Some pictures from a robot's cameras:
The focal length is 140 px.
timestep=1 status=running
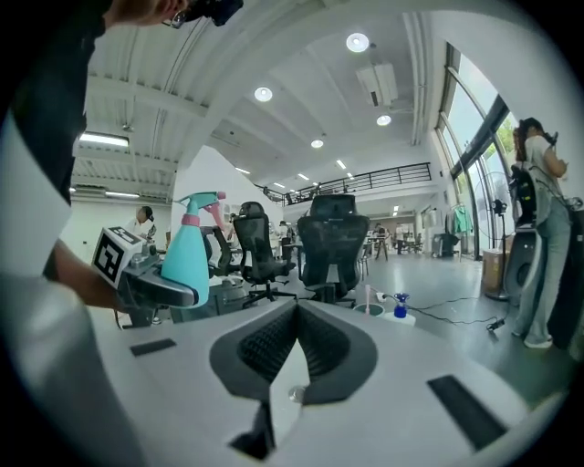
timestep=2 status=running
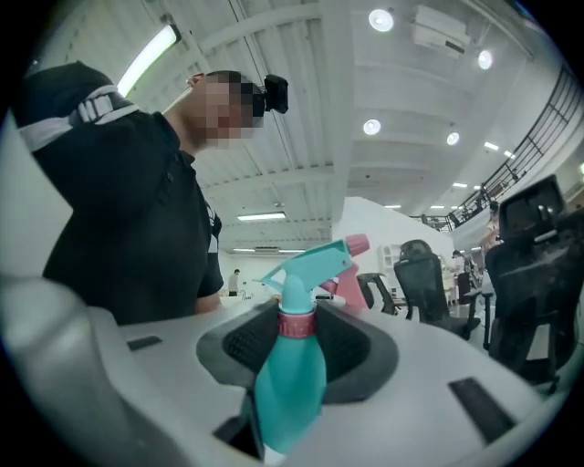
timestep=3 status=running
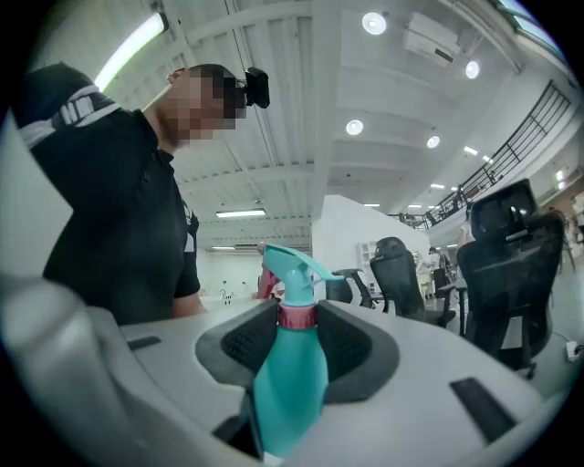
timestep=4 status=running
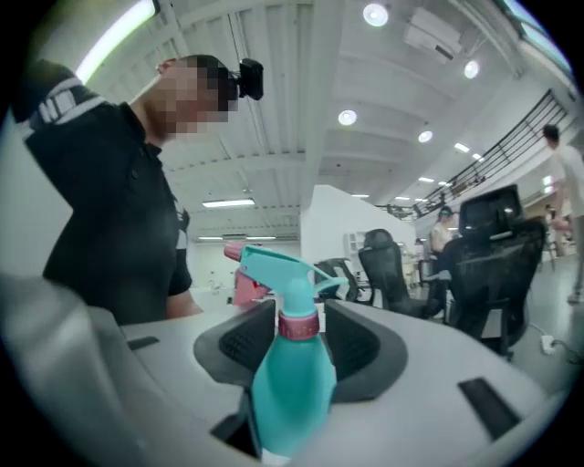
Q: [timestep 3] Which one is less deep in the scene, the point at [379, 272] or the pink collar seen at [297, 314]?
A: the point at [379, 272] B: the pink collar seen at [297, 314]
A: B: the pink collar seen at [297, 314]
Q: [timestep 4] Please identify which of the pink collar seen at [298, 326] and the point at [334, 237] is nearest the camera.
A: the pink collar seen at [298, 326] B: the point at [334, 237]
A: A: the pink collar seen at [298, 326]
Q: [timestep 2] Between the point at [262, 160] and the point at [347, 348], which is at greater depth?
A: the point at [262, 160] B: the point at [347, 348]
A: A: the point at [262, 160]
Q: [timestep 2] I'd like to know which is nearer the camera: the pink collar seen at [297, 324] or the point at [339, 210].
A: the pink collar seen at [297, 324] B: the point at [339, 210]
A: A: the pink collar seen at [297, 324]
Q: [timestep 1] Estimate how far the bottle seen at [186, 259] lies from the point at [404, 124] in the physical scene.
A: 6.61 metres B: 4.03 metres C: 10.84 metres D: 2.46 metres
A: A: 6.61 metres
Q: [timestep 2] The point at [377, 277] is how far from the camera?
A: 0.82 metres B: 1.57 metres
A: B: 1.57 metres
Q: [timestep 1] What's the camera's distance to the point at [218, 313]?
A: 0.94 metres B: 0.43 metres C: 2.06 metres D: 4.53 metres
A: A: 0.94 metres
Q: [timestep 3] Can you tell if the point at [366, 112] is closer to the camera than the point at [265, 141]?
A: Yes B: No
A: B: No
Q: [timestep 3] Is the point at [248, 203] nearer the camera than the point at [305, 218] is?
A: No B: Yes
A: B: Yes
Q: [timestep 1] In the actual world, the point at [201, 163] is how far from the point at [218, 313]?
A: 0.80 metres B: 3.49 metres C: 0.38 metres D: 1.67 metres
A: B: 3.49 metres
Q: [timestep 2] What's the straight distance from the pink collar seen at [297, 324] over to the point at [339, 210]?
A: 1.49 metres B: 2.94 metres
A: B: 2.94 metres
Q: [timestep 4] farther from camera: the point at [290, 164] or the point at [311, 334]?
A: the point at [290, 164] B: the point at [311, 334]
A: A: the point at [290, 164]
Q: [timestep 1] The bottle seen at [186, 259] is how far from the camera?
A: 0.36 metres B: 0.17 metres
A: B: 0.17 metres
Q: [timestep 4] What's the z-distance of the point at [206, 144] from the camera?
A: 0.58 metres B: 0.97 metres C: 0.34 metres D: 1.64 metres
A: D: 1.64 metres
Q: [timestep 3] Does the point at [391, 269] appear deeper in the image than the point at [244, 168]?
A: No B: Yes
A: A: No
